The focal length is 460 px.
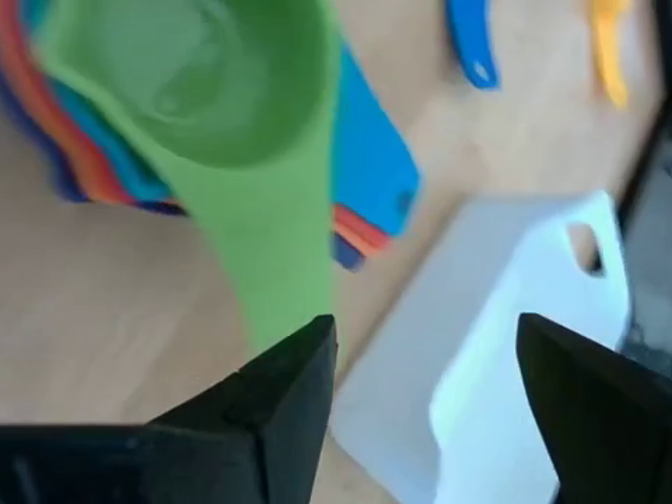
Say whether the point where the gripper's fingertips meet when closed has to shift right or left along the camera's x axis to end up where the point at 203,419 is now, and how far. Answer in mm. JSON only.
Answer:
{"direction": "left", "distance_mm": 38}

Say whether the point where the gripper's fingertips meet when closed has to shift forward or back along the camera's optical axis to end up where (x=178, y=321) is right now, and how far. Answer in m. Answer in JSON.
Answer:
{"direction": "forward", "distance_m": 0.068}

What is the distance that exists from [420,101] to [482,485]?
241 millimetres

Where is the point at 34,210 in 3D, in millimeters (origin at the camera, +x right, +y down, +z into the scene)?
(-88, -12, 142)

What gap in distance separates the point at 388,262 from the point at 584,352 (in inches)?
6.54

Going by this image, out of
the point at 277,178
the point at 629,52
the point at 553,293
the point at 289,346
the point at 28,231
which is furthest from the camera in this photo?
the point at 629,52

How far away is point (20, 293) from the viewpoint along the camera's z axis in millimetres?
143

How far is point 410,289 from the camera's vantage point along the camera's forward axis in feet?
0.830

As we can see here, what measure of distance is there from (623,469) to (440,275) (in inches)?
7.31

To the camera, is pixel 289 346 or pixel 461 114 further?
pixel 461 114

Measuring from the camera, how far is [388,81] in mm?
221

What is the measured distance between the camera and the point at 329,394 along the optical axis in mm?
97

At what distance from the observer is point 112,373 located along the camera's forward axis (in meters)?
0.164

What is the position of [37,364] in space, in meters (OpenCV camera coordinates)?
(-0.092, 0.035, 0.149)

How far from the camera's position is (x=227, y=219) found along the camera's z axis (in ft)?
0.376

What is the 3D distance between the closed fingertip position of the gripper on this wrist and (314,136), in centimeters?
5.9

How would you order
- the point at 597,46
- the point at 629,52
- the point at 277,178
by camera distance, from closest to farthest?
the point at 277,178, the point at 597,46, the point at 629,52

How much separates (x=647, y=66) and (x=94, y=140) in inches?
21.21

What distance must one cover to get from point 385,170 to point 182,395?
11.6cm

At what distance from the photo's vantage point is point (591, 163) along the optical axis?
1.296 feet

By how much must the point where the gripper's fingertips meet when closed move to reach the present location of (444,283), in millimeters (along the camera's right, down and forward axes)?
(37, -3, 133)

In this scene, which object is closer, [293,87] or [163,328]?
[293,87]

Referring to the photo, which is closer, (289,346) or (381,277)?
(289,346)

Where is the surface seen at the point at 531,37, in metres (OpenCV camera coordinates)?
(0.132, -0.145, 0.295)

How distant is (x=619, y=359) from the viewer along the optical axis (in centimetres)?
7.4

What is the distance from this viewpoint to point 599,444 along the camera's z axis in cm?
6.9
